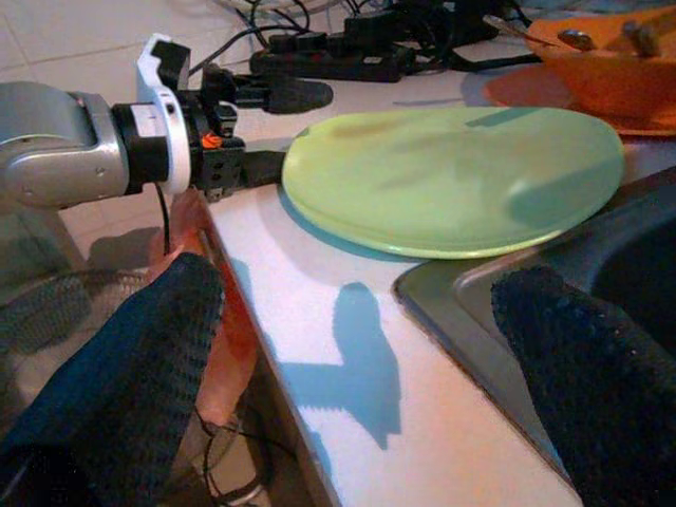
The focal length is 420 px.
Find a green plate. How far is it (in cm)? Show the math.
Position in the image: (461, 182)
Opposite edges: (283, 183), (618, 183)
Apparent size = 618 - 283 = 335 px
Real size ≈ 20.7 cm
Depth = focal length * real size / apparent size = 420 * 20.7 / 335 = 26.0 cm
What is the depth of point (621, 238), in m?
0.223
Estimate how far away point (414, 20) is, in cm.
62.1
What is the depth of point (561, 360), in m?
0.075
